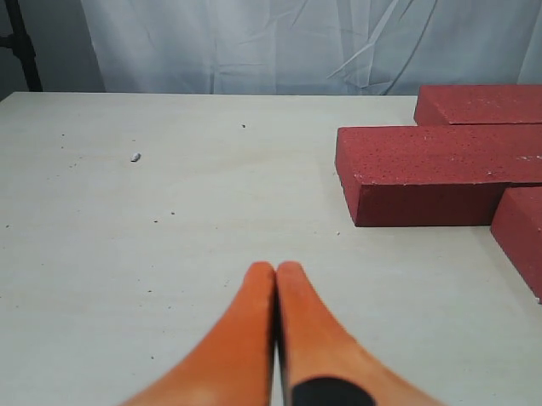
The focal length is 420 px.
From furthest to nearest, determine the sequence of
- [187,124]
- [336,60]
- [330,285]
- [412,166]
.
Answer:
[336,60] → [187,124] → [412,166] → [330,285]

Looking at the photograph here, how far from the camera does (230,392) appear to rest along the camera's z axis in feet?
0.20

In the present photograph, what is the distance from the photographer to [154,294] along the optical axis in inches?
13.47

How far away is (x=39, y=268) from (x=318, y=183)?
11.13 inches

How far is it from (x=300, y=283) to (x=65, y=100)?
0.67m

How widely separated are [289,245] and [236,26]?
0.42 metres

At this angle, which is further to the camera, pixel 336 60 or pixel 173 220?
pixel 336 60

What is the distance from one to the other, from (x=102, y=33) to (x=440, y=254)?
0.60 m

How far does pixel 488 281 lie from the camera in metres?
0.35

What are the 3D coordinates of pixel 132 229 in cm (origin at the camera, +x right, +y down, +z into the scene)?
(-13.3, 2.5, 40.5)

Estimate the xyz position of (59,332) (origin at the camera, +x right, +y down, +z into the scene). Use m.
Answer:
(-0.155, 0.094, 0.314)

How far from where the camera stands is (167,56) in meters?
0.69

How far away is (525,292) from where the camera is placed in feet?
1.13

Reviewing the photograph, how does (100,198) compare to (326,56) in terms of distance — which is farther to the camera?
(326,56)

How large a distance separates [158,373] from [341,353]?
0.25 metres

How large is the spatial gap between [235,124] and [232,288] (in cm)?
30.4

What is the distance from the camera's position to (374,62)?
0.68 m

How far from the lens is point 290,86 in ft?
2.32

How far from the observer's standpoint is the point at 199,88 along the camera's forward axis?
0.72m

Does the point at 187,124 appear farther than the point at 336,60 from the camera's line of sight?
No

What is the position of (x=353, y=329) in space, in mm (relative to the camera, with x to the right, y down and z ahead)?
(60, 93, 315)

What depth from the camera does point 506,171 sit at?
1.302ft

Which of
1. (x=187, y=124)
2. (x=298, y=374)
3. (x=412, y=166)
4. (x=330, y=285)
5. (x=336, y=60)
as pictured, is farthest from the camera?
(x=336, y=60)
